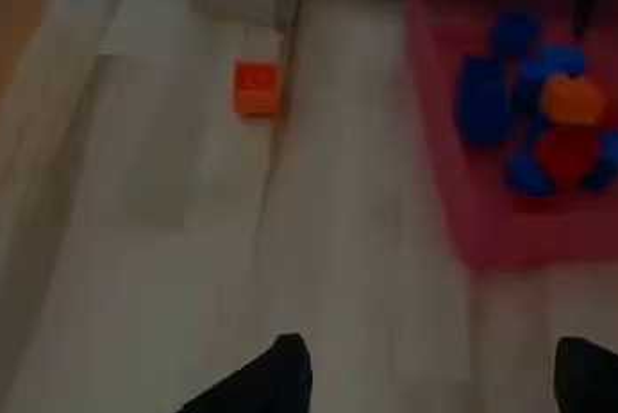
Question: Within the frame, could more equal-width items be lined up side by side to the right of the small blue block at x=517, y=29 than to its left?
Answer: no

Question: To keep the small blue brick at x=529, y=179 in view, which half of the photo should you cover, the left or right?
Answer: left

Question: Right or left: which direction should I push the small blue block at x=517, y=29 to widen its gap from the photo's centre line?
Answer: right

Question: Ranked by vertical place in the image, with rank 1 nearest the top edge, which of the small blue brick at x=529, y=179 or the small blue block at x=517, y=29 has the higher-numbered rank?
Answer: the small blue brick

